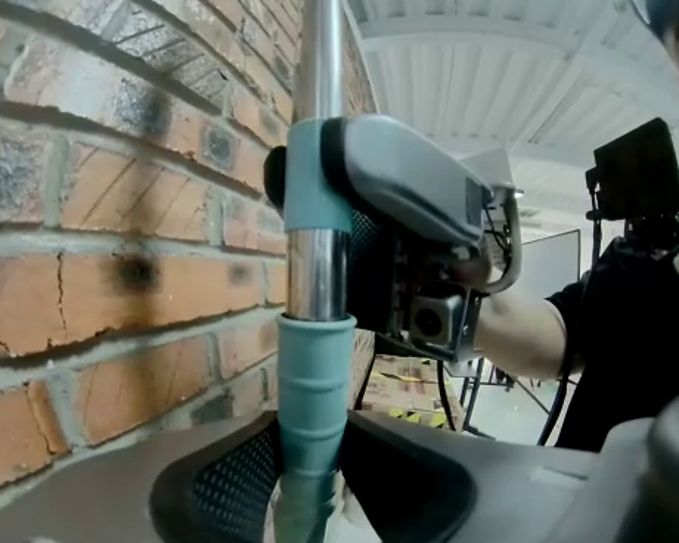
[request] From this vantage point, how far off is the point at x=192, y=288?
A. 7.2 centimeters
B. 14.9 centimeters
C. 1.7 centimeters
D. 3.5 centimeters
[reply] B
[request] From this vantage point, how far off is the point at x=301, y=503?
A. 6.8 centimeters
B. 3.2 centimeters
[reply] A
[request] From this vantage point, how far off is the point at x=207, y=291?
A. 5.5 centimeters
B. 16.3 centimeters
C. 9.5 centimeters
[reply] B
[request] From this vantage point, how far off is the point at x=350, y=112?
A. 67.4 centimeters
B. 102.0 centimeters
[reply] A
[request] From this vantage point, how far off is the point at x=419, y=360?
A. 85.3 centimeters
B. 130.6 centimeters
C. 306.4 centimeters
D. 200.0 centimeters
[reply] B
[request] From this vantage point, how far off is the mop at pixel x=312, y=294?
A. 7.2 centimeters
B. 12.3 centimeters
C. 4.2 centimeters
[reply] A
